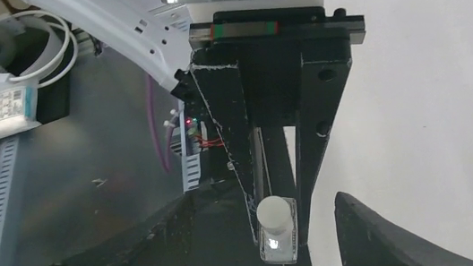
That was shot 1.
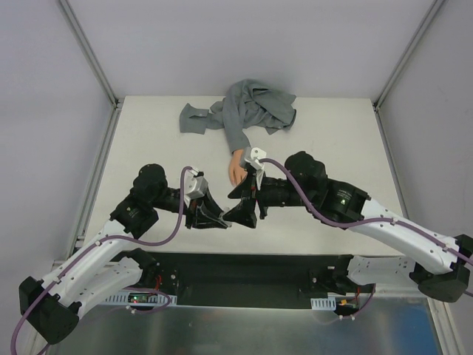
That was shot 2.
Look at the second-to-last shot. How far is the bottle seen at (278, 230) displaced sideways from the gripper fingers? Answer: Right by 0.6 cm
